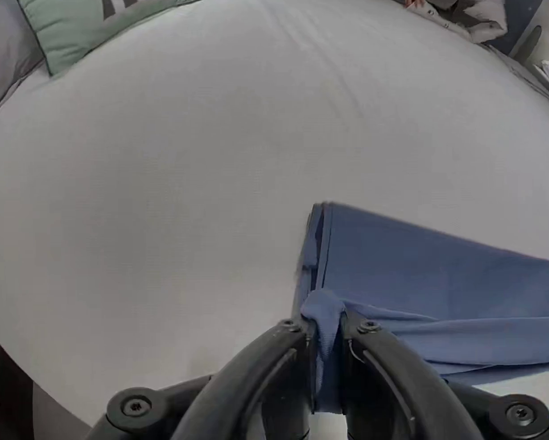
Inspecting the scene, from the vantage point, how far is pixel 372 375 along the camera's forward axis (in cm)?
6.5

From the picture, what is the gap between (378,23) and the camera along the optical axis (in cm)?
47.9

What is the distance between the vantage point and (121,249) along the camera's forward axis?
0.568ft

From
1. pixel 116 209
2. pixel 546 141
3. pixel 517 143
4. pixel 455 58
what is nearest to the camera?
pixel 116 209

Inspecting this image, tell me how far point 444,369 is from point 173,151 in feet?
0.89

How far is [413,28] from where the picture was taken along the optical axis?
52.5cm

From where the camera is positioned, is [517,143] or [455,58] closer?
[517,143]

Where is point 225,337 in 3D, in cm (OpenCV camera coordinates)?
(-3.3, 7.4, 15.1)

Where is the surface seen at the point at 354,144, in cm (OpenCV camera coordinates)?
(7.8, -7.6, 23.7)

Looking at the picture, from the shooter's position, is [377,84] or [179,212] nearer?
[179,212]

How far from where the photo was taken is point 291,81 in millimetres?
283

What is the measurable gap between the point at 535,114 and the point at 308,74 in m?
0.68

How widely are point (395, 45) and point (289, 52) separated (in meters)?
0.27

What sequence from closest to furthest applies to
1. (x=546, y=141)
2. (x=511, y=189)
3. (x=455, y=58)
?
(x=511, y=189)
(x=546, y=141)
(x=455, y=58)

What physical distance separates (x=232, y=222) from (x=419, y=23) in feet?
3.06

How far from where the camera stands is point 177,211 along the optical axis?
7.52 inches

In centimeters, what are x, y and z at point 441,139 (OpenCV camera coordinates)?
(20.4, -10.1, 25.7)

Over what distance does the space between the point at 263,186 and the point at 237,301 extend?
0.301 ft

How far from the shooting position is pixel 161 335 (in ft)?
0.49

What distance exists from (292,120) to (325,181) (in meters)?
0.08

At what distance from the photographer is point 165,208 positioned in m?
0.19

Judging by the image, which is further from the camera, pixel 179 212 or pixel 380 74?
pixel 380 74

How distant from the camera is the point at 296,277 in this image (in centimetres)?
17.2
